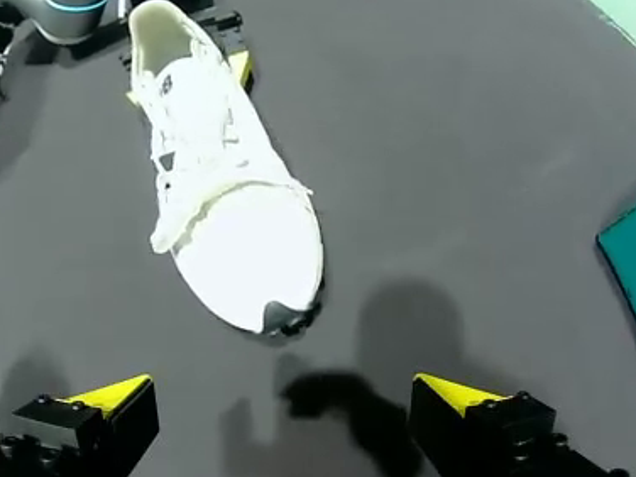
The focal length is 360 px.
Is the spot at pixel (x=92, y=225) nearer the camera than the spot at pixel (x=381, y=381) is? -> Nope
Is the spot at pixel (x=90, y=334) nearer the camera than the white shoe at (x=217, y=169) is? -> Nope
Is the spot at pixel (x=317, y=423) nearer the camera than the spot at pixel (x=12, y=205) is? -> Yep
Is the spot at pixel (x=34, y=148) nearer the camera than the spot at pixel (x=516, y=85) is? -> Nope
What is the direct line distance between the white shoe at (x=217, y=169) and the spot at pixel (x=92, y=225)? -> 17.9 cm
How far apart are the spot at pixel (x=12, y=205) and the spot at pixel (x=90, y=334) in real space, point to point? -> 23.3 cm
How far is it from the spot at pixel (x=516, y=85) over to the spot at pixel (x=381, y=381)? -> 31.7 cm
